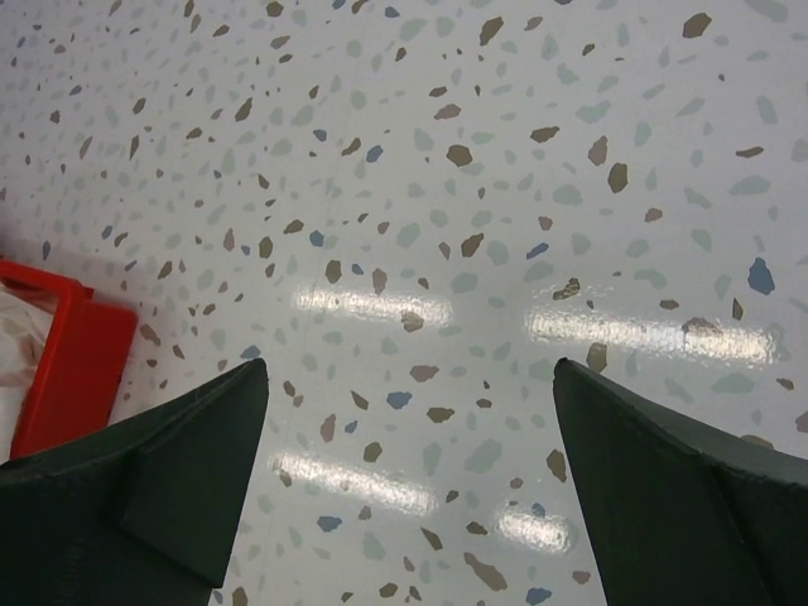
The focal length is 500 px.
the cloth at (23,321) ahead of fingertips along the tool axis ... 178 millimetres.
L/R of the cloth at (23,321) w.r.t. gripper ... Left.
